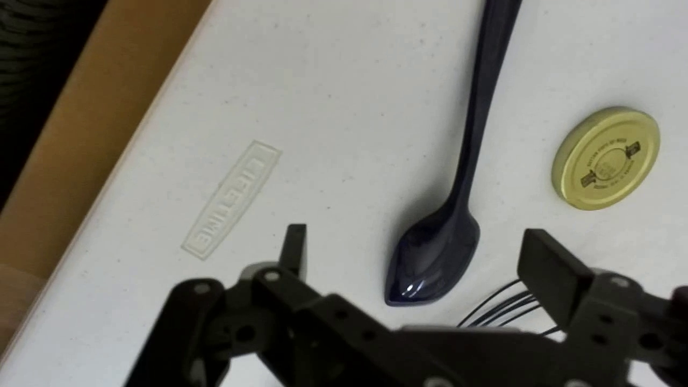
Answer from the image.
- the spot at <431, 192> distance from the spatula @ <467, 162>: 3.2 centimeters
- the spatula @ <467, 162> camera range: 21.2 centimeters
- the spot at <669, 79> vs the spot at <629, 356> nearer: The spot at <629, 356>
